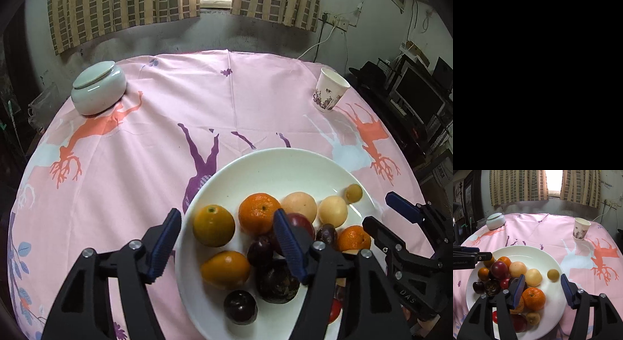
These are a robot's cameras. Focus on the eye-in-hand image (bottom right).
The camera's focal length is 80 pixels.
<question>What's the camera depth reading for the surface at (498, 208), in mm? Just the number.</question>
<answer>1097</answer>
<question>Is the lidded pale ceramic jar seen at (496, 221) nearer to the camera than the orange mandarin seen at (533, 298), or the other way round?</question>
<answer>orange mandarin</answer>
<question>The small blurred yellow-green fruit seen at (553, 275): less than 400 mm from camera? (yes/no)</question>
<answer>Yes</answer>
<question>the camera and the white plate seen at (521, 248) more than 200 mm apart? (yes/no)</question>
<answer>Yes</answer>
